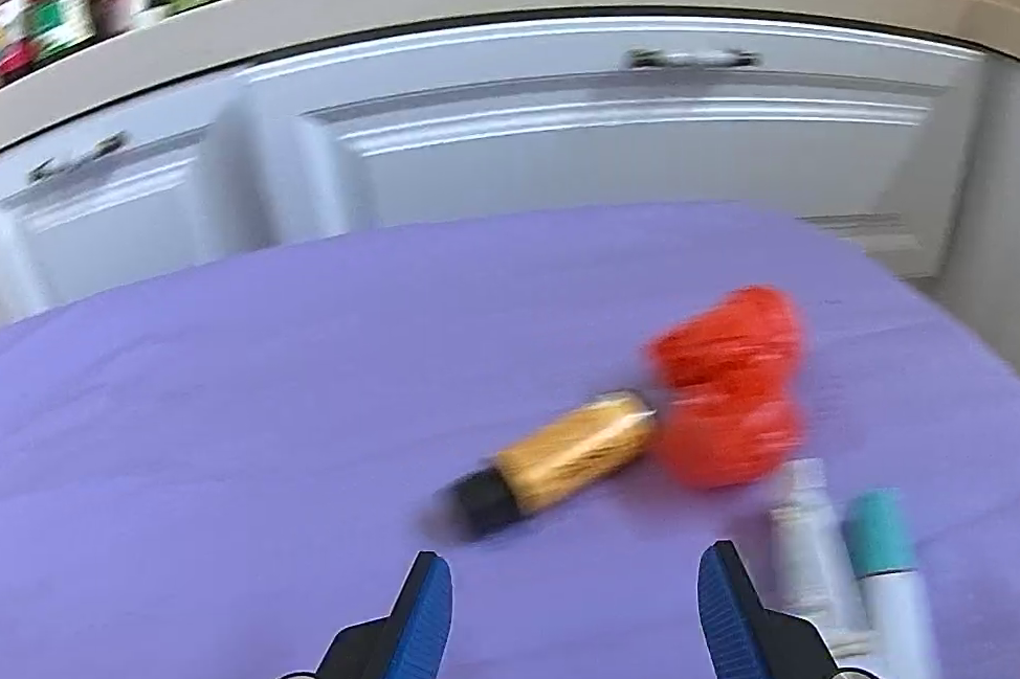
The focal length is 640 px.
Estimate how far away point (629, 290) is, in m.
0.317
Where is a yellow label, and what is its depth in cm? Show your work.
Position in the image: (596, 438)
Edge pixels: (562, 417), (596, 478)
Apparent size = √((596 - 562)² + (478 - 417)²) = 70 px
Real size ≈ 2.3 cm
Distance from the camera = focal length × real size / apparent size = 640 × 2.3 / 70 = 21.0 cm
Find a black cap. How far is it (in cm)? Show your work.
Position in the image: (486, 500)
Edge pixels: (470, 473), (499, 531)
Apparent size = √((499 - 470)² + (531 - 473)²) = 65 px
Real size ≈ 2.0 cm
Distance from the camera = focal length × real size / apparent size = 640 × 2.0 / 65 = 19.7 cm
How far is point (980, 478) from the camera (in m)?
0.209
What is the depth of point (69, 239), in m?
0.498
